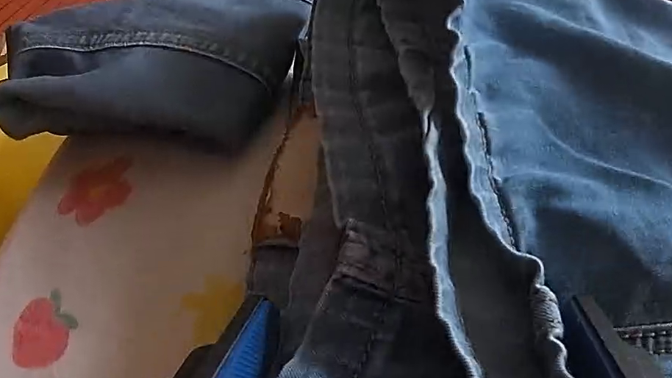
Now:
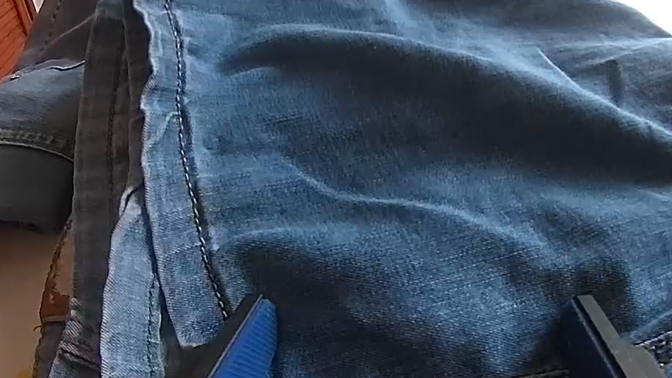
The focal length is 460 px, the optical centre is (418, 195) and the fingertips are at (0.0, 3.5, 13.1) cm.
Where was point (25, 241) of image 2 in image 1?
[185, 155]
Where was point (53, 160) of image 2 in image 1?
[242, 77]
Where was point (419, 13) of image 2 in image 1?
[615, 20]
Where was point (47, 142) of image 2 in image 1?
[239, 58]
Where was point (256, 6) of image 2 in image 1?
out of view
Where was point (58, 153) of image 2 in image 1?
[249, 71]
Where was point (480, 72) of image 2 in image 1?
out of view
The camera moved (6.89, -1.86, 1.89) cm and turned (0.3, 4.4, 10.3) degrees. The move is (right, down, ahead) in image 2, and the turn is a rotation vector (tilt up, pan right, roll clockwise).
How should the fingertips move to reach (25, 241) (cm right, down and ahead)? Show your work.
Same point in image 1: (185, 155)
Lens distortion: too large to triangulate
Depth ≈ 16.5 cm
Right of the camera ≈ -19.6 cm
Down from the camera ≈ 2.3 cm
Offset = (right, down, depth) − fingertips = (-19.6, 2.3, 16.5) − (0.0, 3.5, 13.1) = (-19.6, -1.2, 3.4) cm
Between the fingers? no
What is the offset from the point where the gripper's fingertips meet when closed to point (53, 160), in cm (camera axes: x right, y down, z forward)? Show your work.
Same point in image 1: (242, 77)
Lens distortion: too large to triangulate
Depth ≈ 15.7 cm
Right of the camera ≈ -16.4 cm
Down from the camera ≈ -1.6 cm
Offset = (right, down, depth) − fingertips = (-16.4, -1.6, 15.7) − (0.0, 3.5, 13.1) = (-16.4, -5.1, 2.6) cm
Between the fingers? no
